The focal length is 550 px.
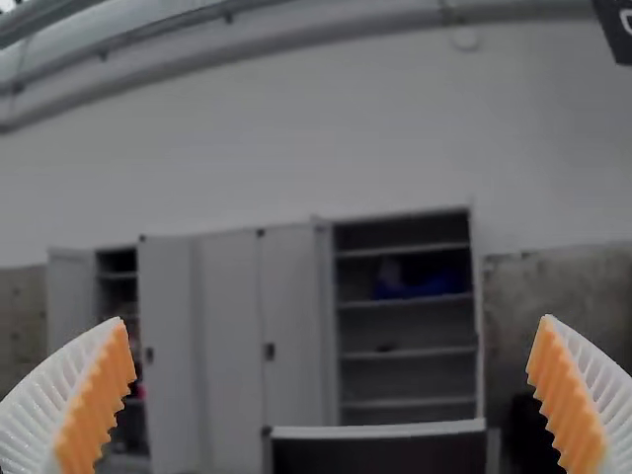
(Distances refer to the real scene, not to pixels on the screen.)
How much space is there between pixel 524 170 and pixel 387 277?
128.9 centimetres

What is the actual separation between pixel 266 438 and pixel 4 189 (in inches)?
177.43

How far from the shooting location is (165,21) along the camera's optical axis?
448.7cm

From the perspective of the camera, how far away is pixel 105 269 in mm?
4339

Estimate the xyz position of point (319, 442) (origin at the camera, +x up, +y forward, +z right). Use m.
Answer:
(-0.651, 1.718, -0.013)

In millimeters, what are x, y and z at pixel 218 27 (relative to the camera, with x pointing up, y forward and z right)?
(1950, 4410, -926)

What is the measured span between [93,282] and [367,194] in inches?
93.54

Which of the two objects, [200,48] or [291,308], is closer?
[291,308]

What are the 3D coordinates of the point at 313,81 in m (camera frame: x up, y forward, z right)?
(1.303, 4.139, -0.076)

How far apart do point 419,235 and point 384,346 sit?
839mm

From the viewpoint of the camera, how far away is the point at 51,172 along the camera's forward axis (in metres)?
4.617

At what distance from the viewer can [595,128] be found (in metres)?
3.601

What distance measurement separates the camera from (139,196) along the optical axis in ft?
14.233

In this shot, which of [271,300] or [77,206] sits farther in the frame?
[77,206]

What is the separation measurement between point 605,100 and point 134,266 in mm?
4105

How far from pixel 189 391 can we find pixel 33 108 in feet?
11.318

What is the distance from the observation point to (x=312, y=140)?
407.3cm

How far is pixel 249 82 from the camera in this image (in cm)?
425.7

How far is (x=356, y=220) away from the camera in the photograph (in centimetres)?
376.8

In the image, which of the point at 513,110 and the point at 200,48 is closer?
the point at 513,110

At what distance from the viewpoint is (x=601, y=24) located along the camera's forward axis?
2776 millimetres
